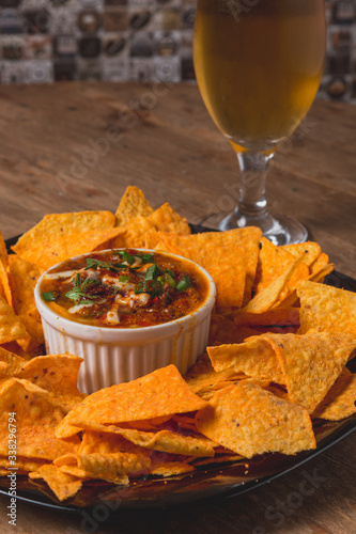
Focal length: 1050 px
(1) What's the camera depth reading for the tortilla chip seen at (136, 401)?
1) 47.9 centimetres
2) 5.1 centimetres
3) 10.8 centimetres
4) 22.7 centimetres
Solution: 1
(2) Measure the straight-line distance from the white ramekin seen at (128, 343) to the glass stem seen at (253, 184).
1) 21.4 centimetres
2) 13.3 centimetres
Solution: 1
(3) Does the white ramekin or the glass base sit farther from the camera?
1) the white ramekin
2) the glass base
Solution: 2
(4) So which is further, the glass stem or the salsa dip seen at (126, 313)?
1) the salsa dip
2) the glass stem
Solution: 2
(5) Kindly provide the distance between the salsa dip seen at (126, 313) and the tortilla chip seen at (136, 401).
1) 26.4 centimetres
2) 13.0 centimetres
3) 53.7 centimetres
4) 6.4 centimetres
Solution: 4
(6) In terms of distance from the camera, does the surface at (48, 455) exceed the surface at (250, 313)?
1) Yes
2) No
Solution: 2
